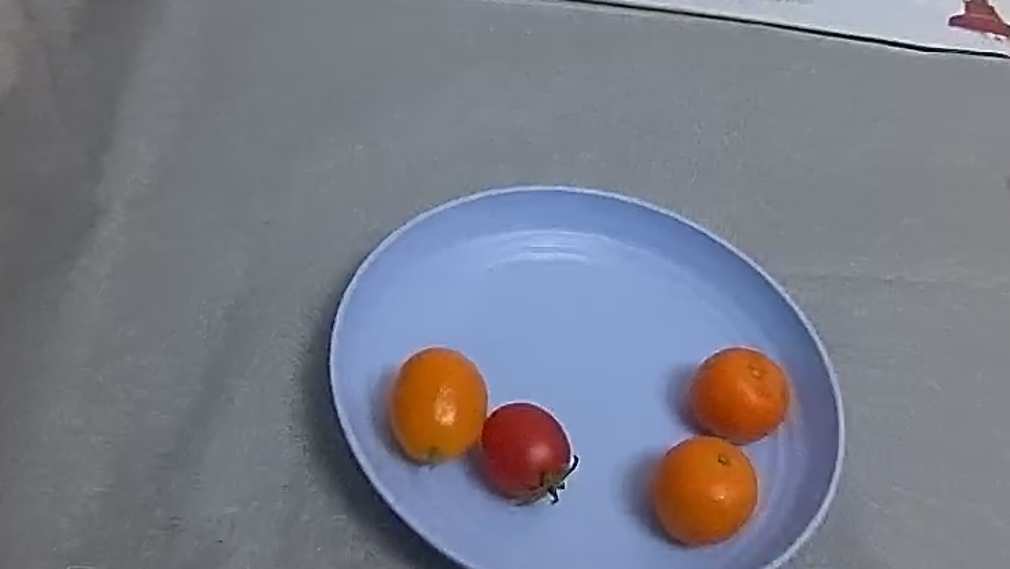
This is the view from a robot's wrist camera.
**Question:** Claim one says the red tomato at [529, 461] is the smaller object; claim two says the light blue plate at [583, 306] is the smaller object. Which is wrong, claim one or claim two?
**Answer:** claim two

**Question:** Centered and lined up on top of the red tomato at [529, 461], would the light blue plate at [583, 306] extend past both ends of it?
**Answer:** yes

